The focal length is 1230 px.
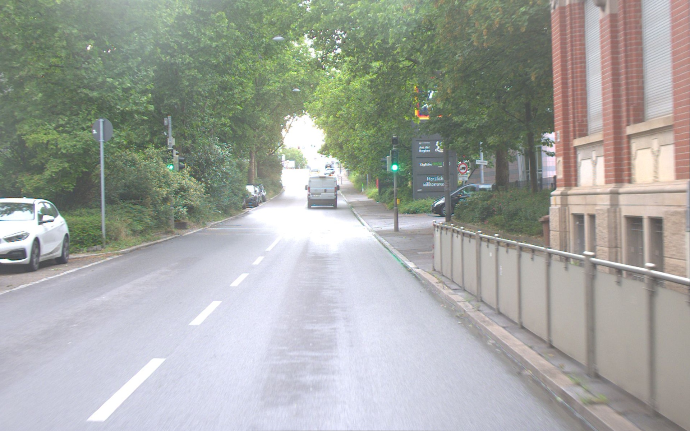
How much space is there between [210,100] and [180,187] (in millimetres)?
14019

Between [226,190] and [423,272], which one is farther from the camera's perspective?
[226,190]

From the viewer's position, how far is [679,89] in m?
16.2

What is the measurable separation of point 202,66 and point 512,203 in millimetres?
14746

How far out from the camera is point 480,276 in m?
17.3

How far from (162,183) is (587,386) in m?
29.1

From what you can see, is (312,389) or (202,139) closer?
(312,389)

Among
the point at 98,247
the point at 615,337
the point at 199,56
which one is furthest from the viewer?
the point at 199,56

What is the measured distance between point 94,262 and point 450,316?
13.3 metres

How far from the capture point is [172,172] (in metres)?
39.8

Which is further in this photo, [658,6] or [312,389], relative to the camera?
[658,6]

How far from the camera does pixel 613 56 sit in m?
20.2

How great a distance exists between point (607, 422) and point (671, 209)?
8.35 meters

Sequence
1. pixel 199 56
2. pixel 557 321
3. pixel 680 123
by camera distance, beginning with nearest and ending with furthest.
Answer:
pixel 557 321 → pixel 680 123 → pixel 199 56

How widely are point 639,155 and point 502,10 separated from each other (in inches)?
355

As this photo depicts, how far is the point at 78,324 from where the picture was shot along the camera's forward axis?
46.5ft

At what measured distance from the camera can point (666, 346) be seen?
7482 millimetres

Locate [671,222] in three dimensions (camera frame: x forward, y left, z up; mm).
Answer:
(15982, -4269, -147)

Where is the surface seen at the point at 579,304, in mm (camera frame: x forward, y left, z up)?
(10152, -1954, -764)

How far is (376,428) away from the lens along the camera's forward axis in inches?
316

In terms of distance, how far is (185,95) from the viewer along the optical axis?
4976cm

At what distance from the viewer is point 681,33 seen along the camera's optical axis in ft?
52.9

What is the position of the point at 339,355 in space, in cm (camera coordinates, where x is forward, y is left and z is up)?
(1162, 4, -135)
